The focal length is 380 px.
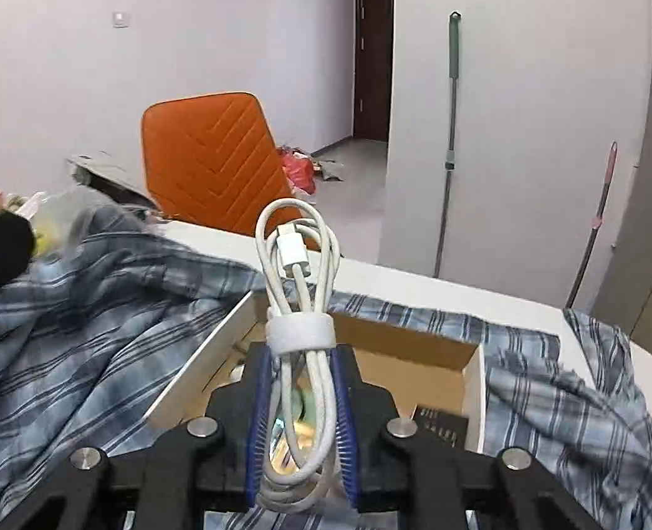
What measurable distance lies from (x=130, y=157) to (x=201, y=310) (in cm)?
170.8

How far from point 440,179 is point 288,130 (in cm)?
198.7

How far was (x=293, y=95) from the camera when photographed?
294.9 cm

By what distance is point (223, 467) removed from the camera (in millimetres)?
72

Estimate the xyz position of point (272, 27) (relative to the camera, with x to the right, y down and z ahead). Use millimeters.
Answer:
(-364, -1757, 2430)

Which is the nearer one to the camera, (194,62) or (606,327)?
(606,327)

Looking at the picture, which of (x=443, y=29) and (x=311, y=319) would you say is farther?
(x=443, y=29)

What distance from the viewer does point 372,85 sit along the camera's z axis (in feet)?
12.522

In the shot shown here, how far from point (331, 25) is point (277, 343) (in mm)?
3822

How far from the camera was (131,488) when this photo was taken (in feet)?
0.209

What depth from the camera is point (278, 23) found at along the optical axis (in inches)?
97.24

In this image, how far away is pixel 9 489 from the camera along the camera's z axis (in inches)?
7.40

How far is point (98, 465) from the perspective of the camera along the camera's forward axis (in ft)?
0.206

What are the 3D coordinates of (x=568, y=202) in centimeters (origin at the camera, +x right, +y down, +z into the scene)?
(87.8, -21.6, 116.5)

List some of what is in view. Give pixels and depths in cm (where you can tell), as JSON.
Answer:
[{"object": "coiled white USB cable", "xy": [297, 270]}, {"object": "open cardboard box", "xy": [474, 376], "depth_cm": 31.9}]

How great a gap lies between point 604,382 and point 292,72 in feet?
10.090

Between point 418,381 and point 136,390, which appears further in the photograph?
point 418,381

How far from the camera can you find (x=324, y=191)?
286.8 centimetres
